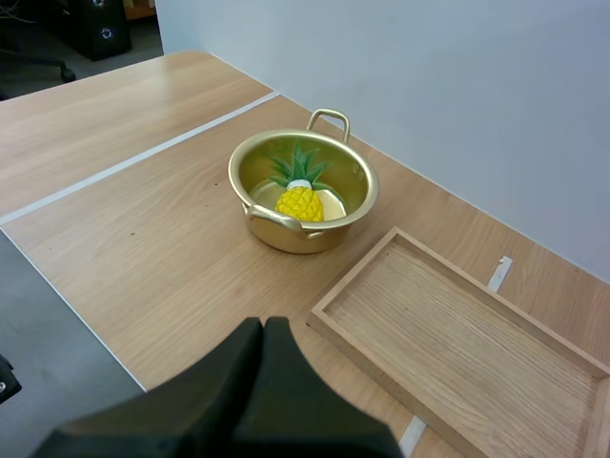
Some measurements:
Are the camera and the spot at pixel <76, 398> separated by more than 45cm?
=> yes
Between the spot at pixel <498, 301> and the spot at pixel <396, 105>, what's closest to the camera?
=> spot at pixel <498, 301>
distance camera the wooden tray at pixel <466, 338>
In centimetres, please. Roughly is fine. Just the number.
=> 37
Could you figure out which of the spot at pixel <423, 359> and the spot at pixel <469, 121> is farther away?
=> spot at pixel <469, 121>
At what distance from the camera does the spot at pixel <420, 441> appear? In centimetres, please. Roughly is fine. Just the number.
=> 31
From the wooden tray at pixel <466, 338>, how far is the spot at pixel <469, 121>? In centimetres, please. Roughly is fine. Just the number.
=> 27
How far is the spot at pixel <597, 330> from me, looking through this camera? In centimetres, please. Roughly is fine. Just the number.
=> 41
